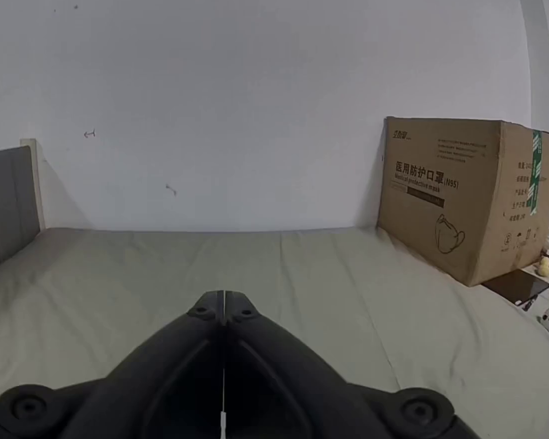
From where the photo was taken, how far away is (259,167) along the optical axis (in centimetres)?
111.7

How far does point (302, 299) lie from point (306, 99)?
0.762 meters

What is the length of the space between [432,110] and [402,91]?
0.678ft

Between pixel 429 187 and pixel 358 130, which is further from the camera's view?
pixel 358 130

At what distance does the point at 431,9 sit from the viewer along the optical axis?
3.400 ft

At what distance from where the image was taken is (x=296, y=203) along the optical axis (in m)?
1.201

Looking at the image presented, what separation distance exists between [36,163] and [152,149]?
527mm

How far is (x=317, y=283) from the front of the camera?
80.4 centimetres

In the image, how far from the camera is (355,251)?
1026 mm

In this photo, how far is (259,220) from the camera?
3.893 ft

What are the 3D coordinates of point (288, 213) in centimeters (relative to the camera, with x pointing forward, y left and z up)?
(120.8, -5.8, 2.2)

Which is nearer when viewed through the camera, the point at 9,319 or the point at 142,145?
the point at 9,319

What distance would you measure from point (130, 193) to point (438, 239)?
117.0cm

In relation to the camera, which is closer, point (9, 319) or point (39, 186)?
point (9, 319)

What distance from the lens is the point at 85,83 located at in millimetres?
842

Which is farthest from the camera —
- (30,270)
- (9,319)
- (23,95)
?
(23,95)

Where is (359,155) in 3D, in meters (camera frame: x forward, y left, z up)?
(1.201, -0.376, 0.266)

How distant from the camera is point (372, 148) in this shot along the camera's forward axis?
120.4 centimetres

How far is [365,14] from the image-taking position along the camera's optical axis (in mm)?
995

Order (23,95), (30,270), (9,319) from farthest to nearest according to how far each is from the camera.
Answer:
(23,95) > (30,270) > (9,319)

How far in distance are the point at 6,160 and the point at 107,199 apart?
437mm

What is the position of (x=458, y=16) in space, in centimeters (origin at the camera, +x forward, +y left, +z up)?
(107.3, -105.7, 100.5)

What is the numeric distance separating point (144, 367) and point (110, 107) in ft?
3.681
